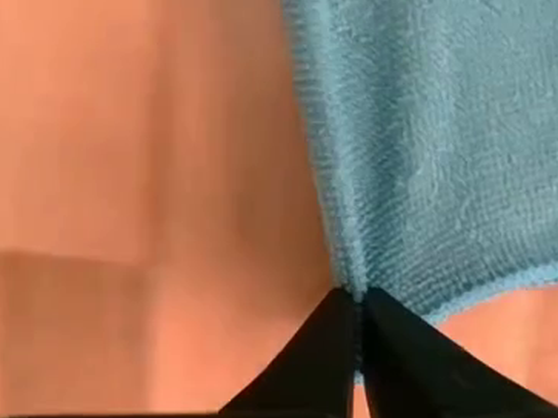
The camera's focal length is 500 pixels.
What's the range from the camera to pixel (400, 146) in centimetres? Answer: About 10 centimetres
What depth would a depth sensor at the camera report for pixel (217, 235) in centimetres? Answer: About 12 centimetres
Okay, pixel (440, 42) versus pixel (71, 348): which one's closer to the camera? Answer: Pixel (440, 42)
